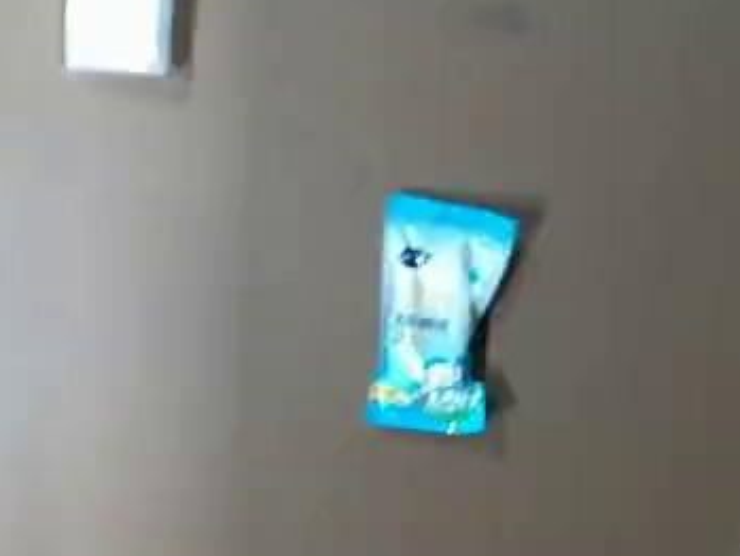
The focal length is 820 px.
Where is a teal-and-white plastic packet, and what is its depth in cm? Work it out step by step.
Pixel: (448, 249)
Endpoints: (417, 430), (454, 204)
Size in the image = √((454 − 417)² + (430 − 204)²) = 229 px
Physical size ≈ 17.0 cm
Depth = focal length × physical size ÷ size in the image = 820 × 17.0 ÷ 229 = 60.9 cm
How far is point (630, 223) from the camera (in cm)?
58.9
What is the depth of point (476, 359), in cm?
62.0
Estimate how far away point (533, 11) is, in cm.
56.7
